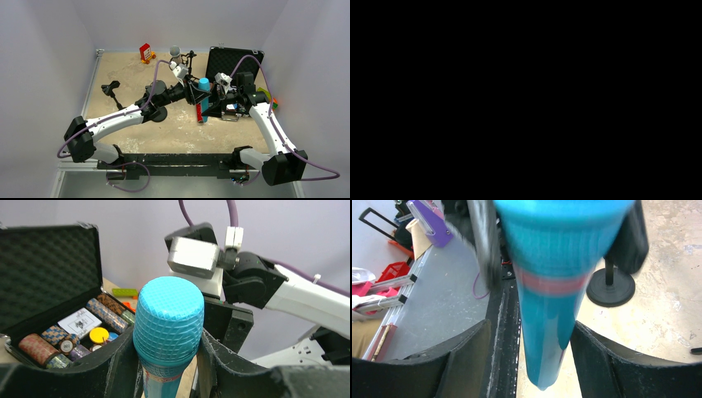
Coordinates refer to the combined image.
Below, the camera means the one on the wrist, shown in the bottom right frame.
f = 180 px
Question: Would the gripper have to move left or right to meet the blue handle located at [546, 336]?
Answer: Right

